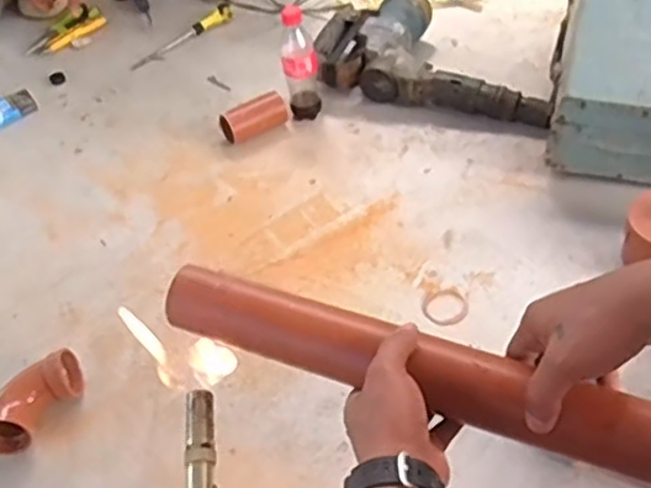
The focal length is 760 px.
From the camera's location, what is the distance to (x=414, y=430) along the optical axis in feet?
1.578

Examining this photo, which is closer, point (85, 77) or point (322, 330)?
point (322, 330)

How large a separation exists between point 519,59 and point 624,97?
0.358 meters

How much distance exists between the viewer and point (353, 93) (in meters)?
1.283

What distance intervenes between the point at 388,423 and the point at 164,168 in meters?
0.833

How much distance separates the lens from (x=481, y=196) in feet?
3.618

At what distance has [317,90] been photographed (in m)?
1.288

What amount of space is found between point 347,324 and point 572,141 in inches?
23.38

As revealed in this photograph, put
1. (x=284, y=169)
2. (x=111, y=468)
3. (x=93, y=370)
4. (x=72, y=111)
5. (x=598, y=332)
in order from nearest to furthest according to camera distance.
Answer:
(x=598, y=332)
(x=111, y=468)
(x=93, y=370)
(x=284, y=169)
(x=72, y=111)

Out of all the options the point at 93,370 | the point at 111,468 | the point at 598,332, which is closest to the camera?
the point at 598,332

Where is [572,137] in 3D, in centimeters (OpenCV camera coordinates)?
(33.2, -14.0, 104.0)

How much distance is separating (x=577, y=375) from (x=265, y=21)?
3.785ft

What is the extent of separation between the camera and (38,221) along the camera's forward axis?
116.7cm

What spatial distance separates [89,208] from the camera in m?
1.171

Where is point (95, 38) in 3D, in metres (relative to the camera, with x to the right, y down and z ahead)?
(-0.450, -0.396, 1.519)

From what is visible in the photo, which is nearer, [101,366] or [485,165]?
[101,366]

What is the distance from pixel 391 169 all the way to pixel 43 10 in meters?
0.876

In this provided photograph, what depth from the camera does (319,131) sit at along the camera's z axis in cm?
125.9

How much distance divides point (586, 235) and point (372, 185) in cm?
31.1

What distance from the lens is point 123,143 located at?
4.178 ft

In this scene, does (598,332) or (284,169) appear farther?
(284,169)

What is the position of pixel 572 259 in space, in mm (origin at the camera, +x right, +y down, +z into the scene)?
(321, 22, 988)

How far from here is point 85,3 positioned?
1604 mm
